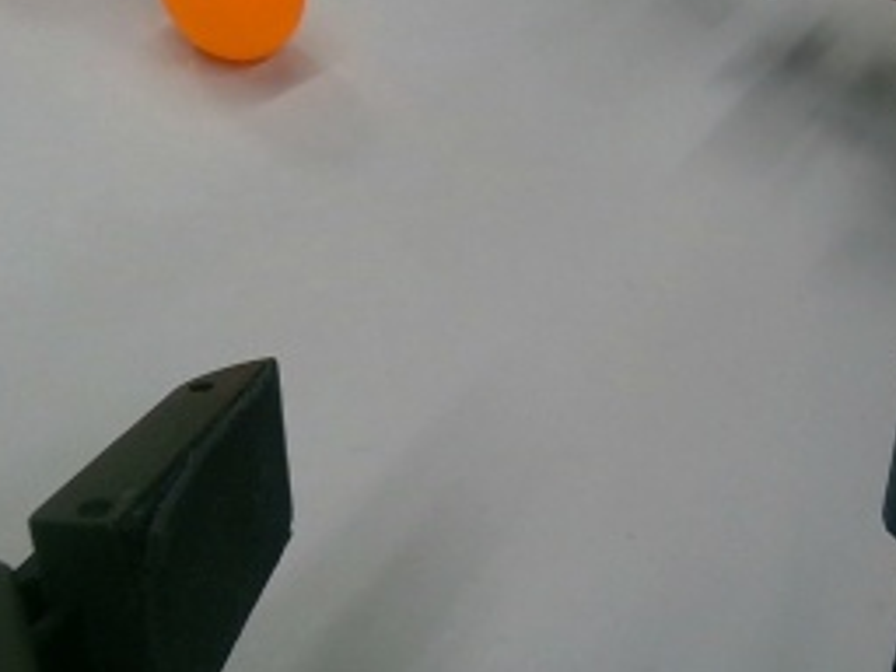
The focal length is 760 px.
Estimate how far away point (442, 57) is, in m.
0.259
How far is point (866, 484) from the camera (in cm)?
20.9
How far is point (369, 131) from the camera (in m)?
0.227
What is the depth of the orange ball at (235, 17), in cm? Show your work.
True size ≈ 3.4 cm
Endpoints: (173, 17), (299, 17)
Size in pixels = 299 - 173 = 126 px
Distance from the camera = focal length · true size / size in pixels = 760 · 3.4 / 126 = 20.5 cm
